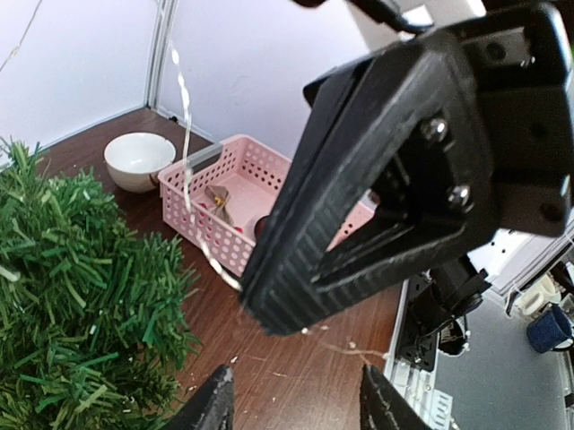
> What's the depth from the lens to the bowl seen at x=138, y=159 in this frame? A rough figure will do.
It's 46 centimetres away.
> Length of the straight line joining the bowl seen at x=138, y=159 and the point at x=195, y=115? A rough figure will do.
Roughly 27 centimetres in a straight line.
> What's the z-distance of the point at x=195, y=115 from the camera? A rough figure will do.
About 68 centimetres.
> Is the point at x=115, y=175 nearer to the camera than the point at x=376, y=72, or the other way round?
The point at x=376, y=72, it seems.
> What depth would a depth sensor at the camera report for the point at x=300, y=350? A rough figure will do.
Estimated at 36 centimetres.
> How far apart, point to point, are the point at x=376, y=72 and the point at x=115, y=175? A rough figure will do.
Around 44 centimetres, point to point.
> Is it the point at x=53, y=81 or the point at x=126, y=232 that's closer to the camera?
The closer one is the point at x=126, y=232.
